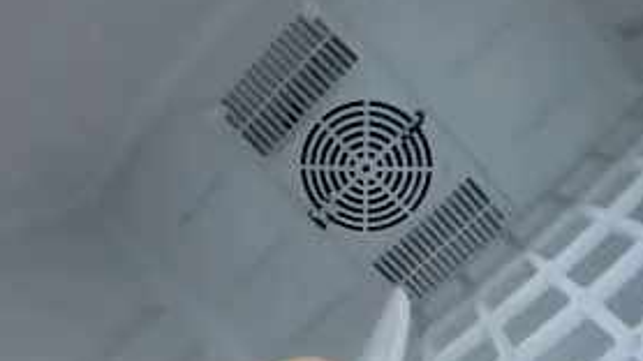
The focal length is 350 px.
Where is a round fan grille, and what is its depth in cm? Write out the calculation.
Position in the image: (364, 167)
Endpoints: (299, 166), (433, 166)
Apparent size = 433 - 299 = 134 px
Actual size ≈ 8.4 cm
Distance = focal length · actual size / apparent size = 350 · 8.4 / 134 = 21.9 cm
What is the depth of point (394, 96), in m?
0.205
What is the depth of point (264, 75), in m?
0.207
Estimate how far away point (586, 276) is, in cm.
12.1
